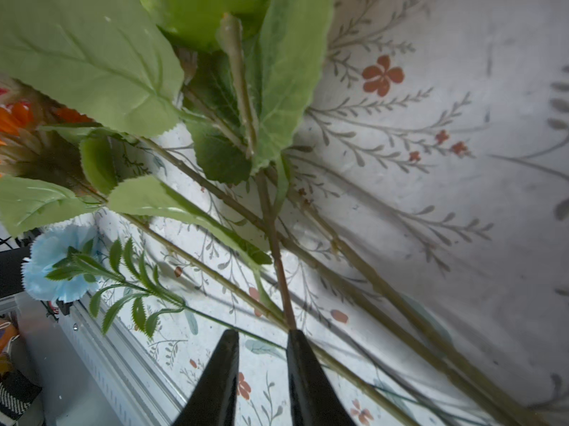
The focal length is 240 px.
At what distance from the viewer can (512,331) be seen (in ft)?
0.299

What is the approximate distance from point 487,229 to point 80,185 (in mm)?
265

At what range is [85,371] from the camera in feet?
1.060

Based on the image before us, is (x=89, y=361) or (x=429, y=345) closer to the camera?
(x=429, y=345)

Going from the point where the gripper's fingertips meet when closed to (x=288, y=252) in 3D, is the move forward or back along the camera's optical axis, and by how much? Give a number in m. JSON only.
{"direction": "forward", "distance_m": 0.034}

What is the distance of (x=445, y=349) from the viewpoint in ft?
0.333

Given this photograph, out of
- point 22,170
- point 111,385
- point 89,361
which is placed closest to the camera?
point 22,170

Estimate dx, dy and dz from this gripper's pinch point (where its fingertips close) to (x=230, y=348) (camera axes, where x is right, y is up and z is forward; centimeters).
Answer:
(-1.1, 0.4, -1.2)

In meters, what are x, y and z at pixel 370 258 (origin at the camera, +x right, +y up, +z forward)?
(0.037, -0.019, 0.110)

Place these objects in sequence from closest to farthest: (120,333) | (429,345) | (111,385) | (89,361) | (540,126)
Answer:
(540,126) < (429,345) < (120,333) < (111,385) < (89,361)

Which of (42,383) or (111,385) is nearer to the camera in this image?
(111,385)

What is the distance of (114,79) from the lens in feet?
0.309

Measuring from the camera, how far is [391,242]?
0.105 meters

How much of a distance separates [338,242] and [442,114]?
6.1 cm

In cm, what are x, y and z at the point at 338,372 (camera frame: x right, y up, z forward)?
(2.7, -7.6, 12.6)

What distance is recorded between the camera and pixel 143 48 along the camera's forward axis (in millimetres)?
89

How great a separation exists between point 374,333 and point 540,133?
0.089 metres

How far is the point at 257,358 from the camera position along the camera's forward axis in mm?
152

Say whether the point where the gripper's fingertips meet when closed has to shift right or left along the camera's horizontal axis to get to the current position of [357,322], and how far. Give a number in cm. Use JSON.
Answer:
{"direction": "right", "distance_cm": 4.2}

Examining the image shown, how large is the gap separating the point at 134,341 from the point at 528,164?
0.308 meters

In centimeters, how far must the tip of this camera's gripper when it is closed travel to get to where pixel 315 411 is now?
3.7

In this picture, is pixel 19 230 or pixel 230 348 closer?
pixel 230 348

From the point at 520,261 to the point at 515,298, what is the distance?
0.012 metres

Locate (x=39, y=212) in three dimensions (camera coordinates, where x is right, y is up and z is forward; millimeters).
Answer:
(-210, 0, 184)

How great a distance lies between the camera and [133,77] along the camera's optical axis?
0.314ft

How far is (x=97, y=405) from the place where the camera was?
1.027 ft

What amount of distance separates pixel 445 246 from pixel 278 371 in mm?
111
